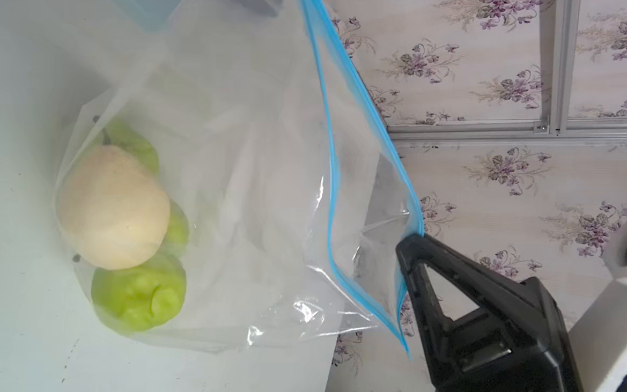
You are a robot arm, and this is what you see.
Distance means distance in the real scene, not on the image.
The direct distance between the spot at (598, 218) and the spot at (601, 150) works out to 14.3 cm.
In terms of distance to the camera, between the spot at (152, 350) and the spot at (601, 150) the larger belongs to the spot at (601, 150).
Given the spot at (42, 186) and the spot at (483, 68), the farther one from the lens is the spot at (483, 68).
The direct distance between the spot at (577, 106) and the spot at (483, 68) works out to 21.2 cm.
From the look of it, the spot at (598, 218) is 70.5 cm from the camera.
